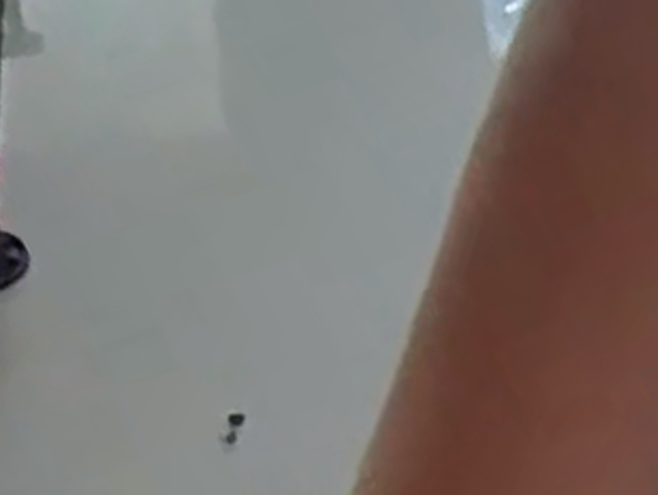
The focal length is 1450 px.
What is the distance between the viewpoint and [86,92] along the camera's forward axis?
74.0 centimetres

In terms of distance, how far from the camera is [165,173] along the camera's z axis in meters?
0.786

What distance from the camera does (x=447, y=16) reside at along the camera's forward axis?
0.839 m

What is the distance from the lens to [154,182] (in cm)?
78.6

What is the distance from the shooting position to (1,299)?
0.494 metres

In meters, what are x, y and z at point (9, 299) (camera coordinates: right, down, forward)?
(-0.108, 0.018, 0.495)

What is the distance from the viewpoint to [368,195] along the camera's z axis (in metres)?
0.841

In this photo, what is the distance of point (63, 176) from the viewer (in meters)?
0.757

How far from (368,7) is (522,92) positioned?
574 mm

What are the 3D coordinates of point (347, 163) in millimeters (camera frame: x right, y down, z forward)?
(10, -48, 828)

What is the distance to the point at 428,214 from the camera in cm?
86.3

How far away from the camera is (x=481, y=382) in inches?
10.20

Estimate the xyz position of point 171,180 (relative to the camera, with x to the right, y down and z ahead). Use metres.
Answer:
(-0.085, -0.037, 0.789)
